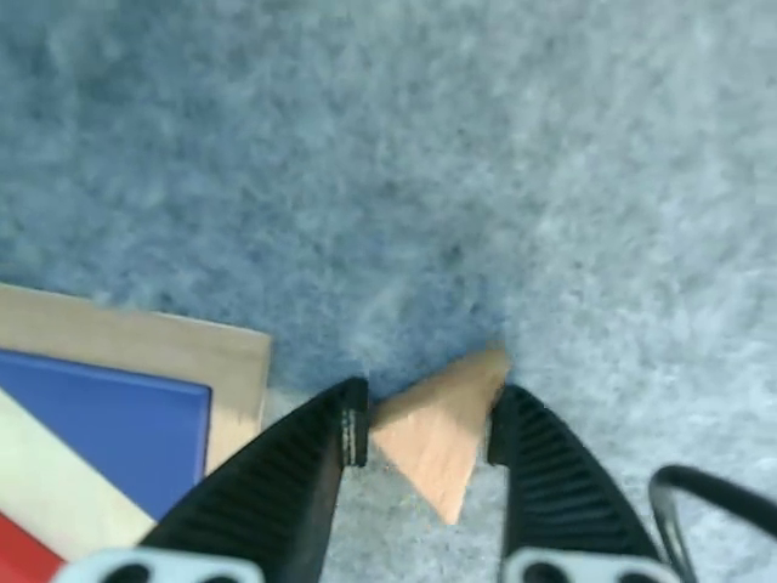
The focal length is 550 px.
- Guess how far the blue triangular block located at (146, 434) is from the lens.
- 0.116 m.
